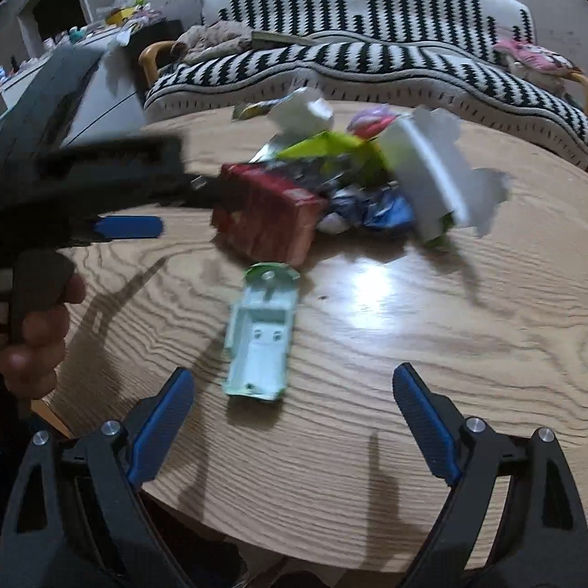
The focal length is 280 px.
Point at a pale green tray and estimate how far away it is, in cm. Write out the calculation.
Location: (262, 335)
Endpoints: (252, 397), (268, 262)
Apparent size = √((268 - 252)² + (397 - 262)²) = 136 px
Real size ≈ 7.4 cm
Depth = focal length × real size / apparent size = 280 × 7.4 / 136 = 15.2 cm
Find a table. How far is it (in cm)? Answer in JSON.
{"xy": [519, 339], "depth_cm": 14.2}
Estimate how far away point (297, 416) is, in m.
0.142
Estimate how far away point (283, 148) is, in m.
0.267
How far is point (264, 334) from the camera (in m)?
0.153
